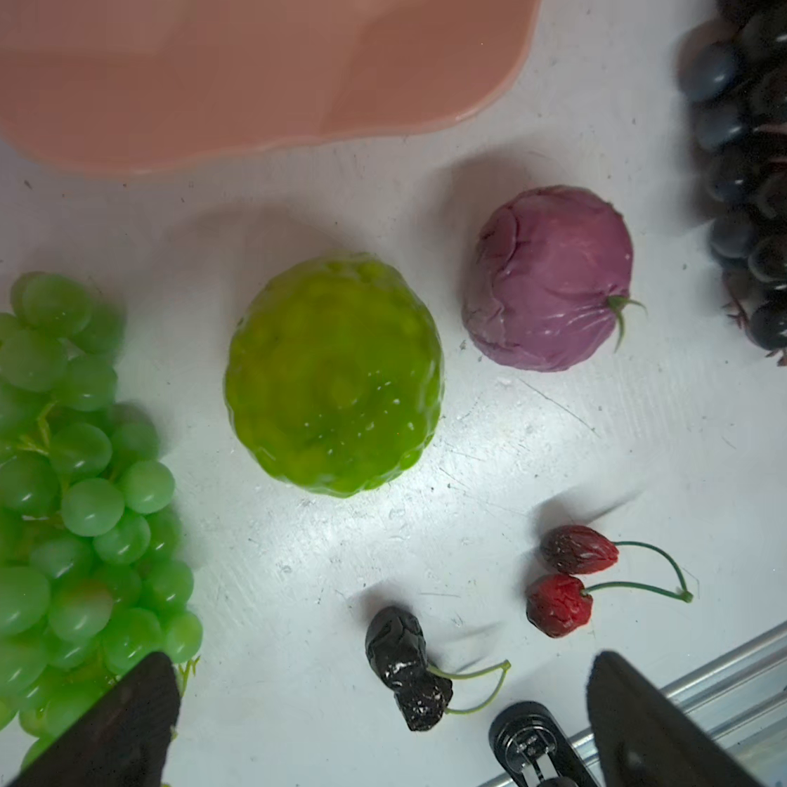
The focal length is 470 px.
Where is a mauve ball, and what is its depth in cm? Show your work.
Position in the image: (556, 250)
Edges: (476, 262), (628, 295)
Span in the image = √((628 − 476)² + (295 − 262)²) = 156 px
Physical span ≈ 5.0 cm
Depth = focal length × physical span ÷ span in the image = 470 × 5.0 ÷ 156 = 15.1 cm
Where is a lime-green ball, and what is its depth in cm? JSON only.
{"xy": [336, 349], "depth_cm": 12.7}
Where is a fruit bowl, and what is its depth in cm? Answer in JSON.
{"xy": [116, 86], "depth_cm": 12.4}
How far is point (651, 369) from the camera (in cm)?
21.6
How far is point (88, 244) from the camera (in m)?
0.172
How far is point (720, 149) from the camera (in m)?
0.182
